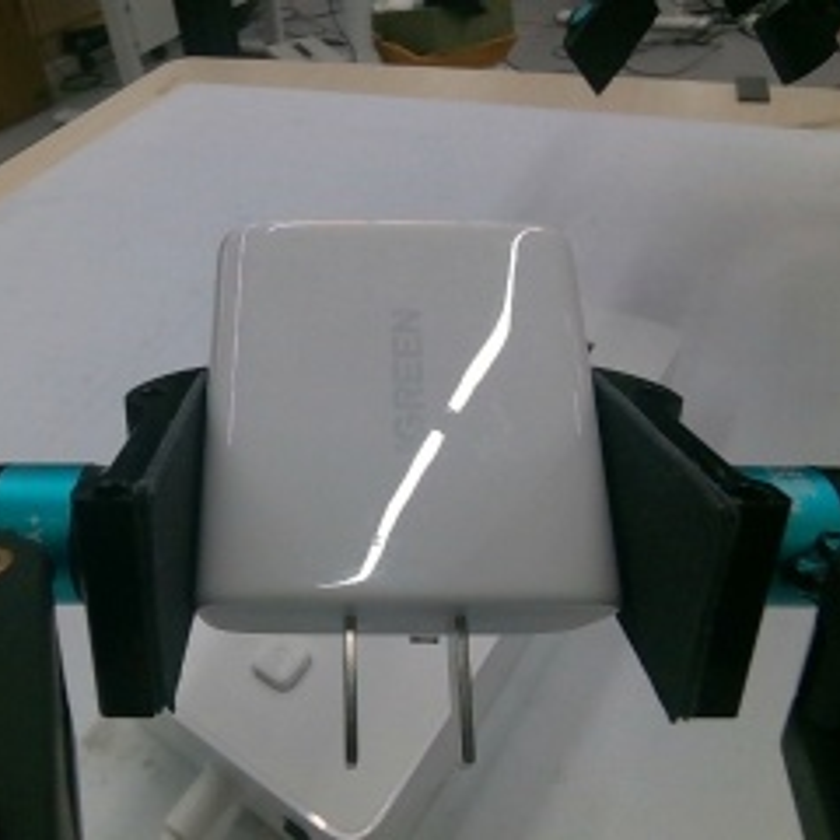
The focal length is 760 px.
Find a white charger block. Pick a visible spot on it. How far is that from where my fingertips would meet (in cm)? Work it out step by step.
Where the fingertips would meet: at (390, 470), depth ≈ 11.4 cm
White charger block: at (404, 502), depth ≈ 8.8 cm
Ahead = object depth − fingertip depth = 8.8 − 11.4 = -2.6 cm
Right of the fingertips ≈ -0.1 cm
Down from the fingertips ≈ 0.2 cm
Total distance = √(ahead² + right² + down²) = √((-2.6)² + (-0.1)² + 0.2²) = 2.6 cm
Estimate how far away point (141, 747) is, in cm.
21.7
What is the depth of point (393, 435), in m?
0.091
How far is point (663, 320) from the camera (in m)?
0.337
